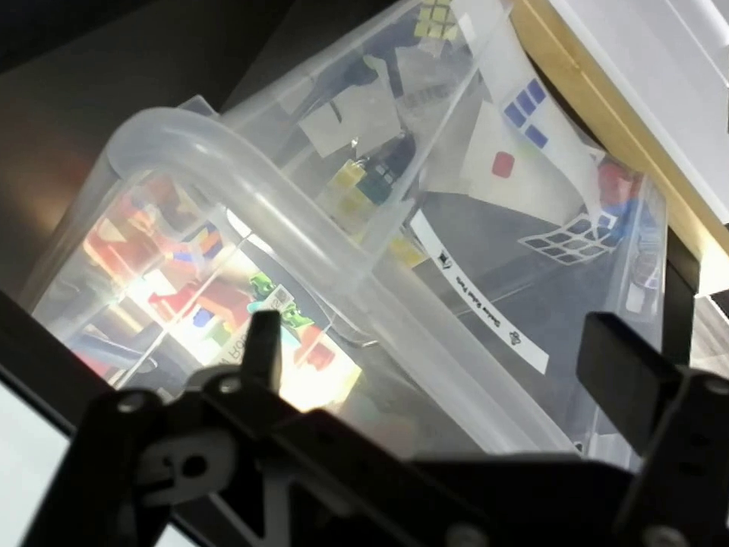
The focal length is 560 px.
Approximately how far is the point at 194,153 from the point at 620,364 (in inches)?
5.00

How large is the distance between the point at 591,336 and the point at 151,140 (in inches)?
5.45

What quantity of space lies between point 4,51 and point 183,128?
87 millimetres

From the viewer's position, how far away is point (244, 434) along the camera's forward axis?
99 millimetres

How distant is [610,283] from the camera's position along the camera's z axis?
32.5cm

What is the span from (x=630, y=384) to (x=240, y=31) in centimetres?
34.3

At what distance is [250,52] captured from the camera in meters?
0.427

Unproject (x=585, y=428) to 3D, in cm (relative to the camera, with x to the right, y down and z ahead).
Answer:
(8.8, 6.2, 23.0)

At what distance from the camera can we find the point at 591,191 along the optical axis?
0.375 metres

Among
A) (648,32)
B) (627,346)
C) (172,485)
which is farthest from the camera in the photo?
(648,32)

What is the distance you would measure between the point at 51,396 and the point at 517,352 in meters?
0.184

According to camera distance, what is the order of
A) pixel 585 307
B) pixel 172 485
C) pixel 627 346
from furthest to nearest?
1. pixel 585 307
2. pixel 627 346
3. pixel 172 485

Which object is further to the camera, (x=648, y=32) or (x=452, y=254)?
(x=648, y=32)

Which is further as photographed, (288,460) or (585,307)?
(585,307)

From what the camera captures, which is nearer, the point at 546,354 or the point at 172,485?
the point at 172,485

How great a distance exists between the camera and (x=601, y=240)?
1.152ft

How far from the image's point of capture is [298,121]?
0.688 feet

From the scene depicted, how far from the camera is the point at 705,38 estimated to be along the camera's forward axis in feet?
2.350

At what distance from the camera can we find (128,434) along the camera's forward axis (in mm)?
95

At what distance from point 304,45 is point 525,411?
0.358m

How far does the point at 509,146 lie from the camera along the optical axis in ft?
1.159

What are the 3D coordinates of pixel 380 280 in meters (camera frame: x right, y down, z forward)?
(0.005, 0.002, 0.173)

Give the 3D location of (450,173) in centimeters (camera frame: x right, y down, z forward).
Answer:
(4.9, -5.7, 32.4)
